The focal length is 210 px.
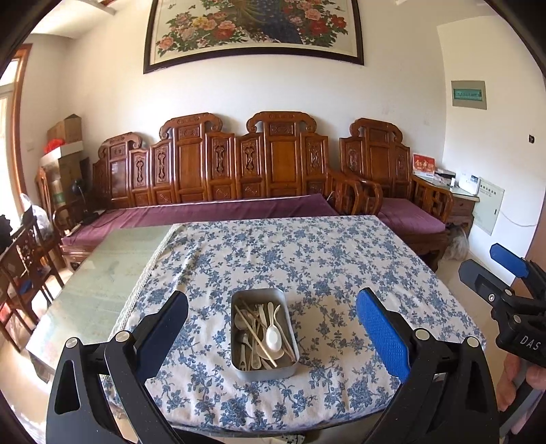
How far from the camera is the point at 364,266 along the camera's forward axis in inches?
25.05

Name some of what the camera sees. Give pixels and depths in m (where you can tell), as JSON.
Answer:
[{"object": "rectangular metal tin", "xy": [264, 371], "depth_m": 0.303}, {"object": "glass-topped table", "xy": [102, 273]}, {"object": "carved wooden sofa", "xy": [239, 161], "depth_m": 1.483}, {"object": "blue-flowered tablecloth", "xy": [307, 260], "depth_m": 0.675}]

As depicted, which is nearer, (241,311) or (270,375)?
(270,375)

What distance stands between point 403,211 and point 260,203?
3.346 ft

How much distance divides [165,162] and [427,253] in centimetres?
207.5

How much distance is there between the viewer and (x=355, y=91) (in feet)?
4.369

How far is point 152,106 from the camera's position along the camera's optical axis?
1.283 meters

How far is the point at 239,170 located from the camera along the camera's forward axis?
1.497 metres

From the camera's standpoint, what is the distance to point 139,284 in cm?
54.9

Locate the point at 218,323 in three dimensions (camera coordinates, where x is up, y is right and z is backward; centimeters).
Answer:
(-21.6, -12.8, -45.1)

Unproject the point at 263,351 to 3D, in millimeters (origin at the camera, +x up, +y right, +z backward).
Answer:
(-233, -18, -363)

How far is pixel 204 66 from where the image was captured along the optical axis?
1.188 metres

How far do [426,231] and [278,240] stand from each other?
100.8cm

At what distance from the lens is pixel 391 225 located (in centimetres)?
109.4

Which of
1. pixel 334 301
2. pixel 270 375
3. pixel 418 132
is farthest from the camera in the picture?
pixel 418 132

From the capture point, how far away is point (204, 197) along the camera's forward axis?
60.24 inches

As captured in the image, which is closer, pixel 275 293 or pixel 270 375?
pixel 270 375

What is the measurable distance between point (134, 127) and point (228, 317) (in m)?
1.759
